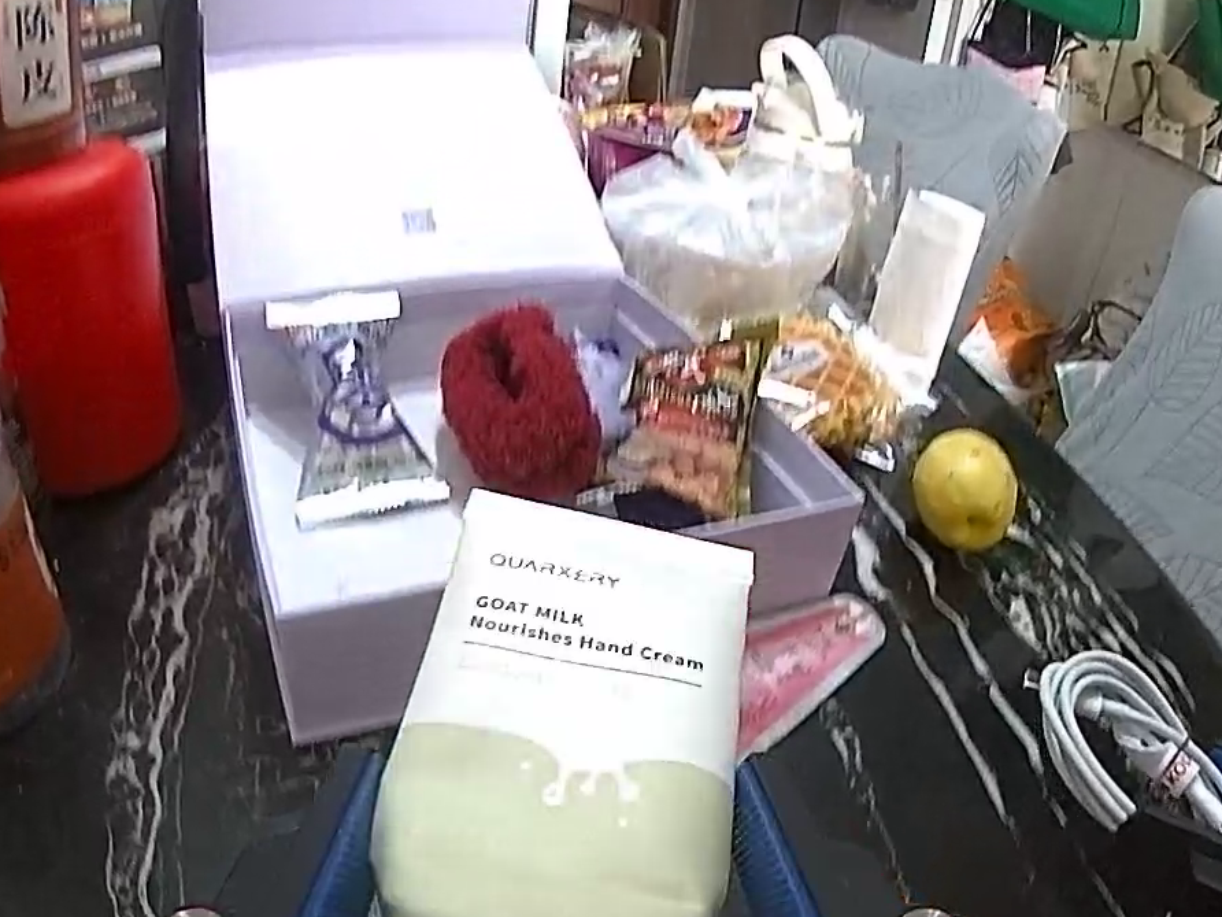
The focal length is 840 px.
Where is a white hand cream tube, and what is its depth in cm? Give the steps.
Pixel: (570, 760)
Edge pixels: (380, 778), (731, 866)
Apparent size = √((731 − 380)² + (866 − 778)²) = 362 px
Physical size ≈ 5.0 cm
Distance from the camera = focal length × physical size ÷ apparent size = 840 × 5.0 ÷ 362 = 11.6 cm
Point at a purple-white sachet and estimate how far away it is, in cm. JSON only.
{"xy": [351, 431], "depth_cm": 35.7}
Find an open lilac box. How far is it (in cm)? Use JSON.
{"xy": [362, 617], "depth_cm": 24.8}
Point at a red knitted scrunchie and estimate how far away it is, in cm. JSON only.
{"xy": [522, 396], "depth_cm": 34.9}
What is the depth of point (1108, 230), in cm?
183.0
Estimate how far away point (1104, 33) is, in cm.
140.7
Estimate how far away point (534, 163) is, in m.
0.470
